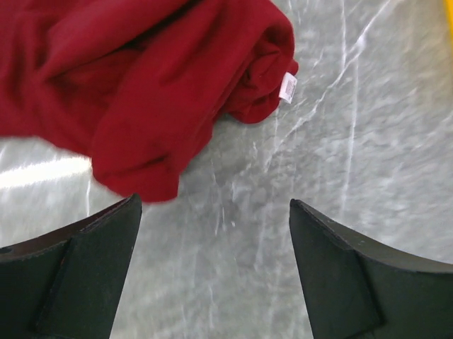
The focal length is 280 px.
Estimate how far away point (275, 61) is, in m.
0.23
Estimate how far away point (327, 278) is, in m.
0.09
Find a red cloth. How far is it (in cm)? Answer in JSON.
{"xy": [124, 82], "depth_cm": 19.3}
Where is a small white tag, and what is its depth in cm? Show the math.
Position in the image: (290, 81)
Edge pixels: (284, 100), (291, 74)
Size in the image = √((291 − 284)² + (100 − 74)²) = 27 px
Real size ≈ 2.7 cm
Distance from the camera = focal length × real size / size in the image = 280 × 2.7 / 27 = 28.0 cm
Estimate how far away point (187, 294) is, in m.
0.29
